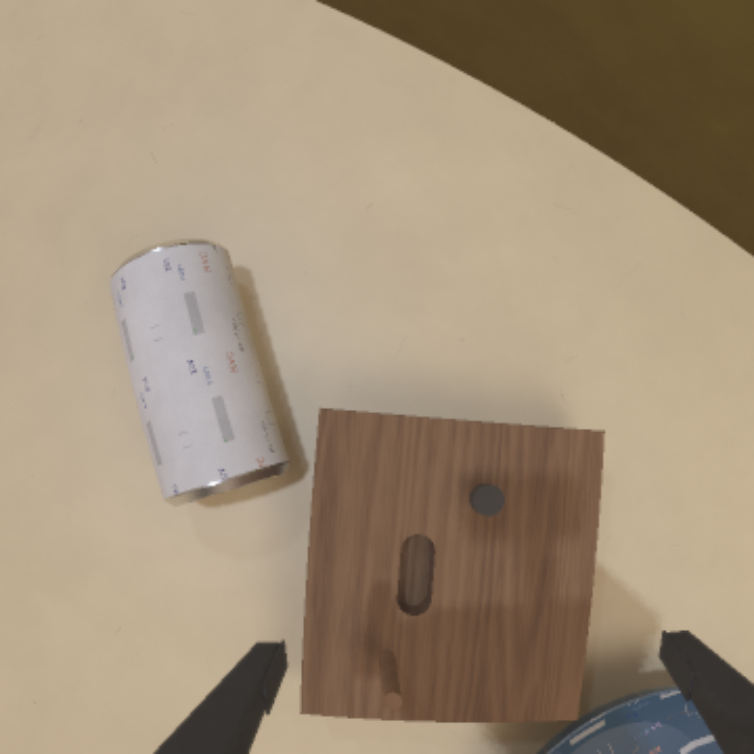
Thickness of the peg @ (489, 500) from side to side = 1.5 cm
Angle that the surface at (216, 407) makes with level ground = 22 deg
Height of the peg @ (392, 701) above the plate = 5.8 cm
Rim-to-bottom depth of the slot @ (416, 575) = 2.1 cm
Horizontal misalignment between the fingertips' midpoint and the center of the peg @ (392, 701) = 5.1 cm
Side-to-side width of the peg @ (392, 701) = 0.8 cm
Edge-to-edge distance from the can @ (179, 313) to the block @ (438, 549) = 1.4 cm
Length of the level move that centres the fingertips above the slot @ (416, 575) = 0.8 cm
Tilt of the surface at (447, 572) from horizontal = 0 deg
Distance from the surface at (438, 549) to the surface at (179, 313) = 16.4 cm
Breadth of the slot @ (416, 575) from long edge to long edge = 1.6 cm
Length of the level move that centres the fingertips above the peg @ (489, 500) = 4.1 cm
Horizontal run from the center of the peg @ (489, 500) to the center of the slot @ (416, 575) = 4.9 cm
